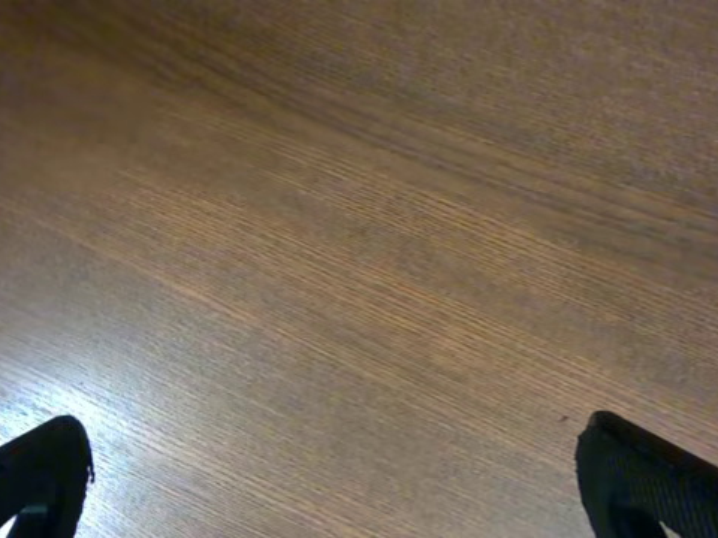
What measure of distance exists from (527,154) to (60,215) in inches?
9.82

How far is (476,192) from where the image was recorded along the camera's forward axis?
0.239 metres

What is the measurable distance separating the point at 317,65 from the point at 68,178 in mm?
152

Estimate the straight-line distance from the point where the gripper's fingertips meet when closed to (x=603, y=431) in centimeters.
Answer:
4.9

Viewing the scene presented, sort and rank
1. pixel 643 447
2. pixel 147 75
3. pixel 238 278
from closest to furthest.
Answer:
pixel 643 447, pixel 238 278, pixel 147 75

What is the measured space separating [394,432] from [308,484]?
48 mm

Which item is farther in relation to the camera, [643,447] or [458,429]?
[458,429]

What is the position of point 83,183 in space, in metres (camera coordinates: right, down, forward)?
(-0.153, -0.048, 0.263)

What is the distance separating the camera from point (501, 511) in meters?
0.220

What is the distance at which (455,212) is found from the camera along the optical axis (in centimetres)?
23.9

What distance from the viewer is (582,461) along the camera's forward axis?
0.320ft

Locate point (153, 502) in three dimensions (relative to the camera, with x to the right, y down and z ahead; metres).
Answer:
(-0.103, 0.117, 0.238)

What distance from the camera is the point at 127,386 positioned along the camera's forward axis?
24.6 centimetres

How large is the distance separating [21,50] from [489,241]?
11.43 inches

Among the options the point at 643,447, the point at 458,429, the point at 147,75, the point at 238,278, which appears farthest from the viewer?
the point at 147,75

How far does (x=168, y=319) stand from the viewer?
0.248 meters

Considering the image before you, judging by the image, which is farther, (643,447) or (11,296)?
(11,296)

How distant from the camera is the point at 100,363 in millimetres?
249

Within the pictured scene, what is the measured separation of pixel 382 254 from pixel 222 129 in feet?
0.361

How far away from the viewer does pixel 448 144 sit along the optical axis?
0.798 feet

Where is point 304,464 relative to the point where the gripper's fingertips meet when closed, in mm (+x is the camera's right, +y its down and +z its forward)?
(-22, 60, 137)

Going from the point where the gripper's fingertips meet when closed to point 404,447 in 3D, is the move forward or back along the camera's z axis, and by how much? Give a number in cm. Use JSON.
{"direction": "forward", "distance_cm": 13.3}

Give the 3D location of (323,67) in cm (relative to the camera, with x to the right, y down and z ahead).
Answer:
(-1.9, -10.6, 25.6)

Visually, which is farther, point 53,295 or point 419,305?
point 53,295

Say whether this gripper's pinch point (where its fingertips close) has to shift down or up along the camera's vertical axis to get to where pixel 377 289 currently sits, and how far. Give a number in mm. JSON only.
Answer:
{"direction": "up", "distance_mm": 24}

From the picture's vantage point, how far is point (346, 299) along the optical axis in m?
0.239

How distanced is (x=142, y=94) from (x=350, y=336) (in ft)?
0.581
